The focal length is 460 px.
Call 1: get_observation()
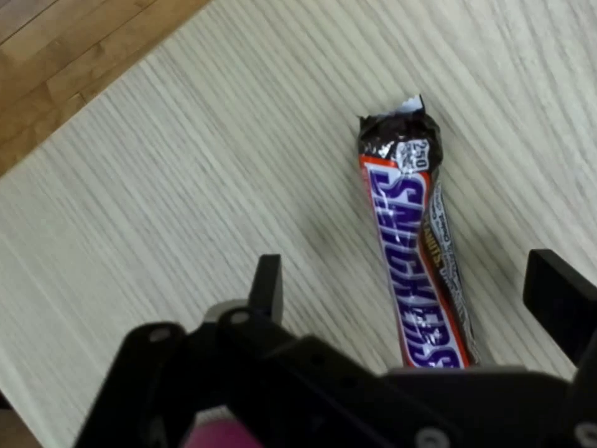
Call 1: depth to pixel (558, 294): 13.6cm
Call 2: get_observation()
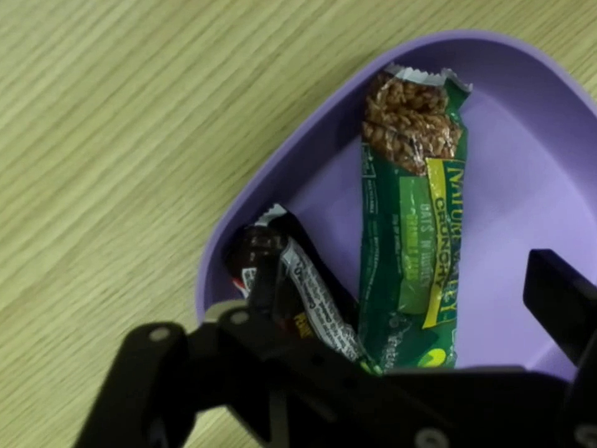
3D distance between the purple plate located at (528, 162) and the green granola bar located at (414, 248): 8.1cm
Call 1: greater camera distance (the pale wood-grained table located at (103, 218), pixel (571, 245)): The pale wood-grained table located at (103, 218)
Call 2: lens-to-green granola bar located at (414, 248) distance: 17.0cm
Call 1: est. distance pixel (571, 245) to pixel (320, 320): 10.5cm
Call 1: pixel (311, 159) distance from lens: 18.5cm
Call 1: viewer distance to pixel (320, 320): 19.6cm
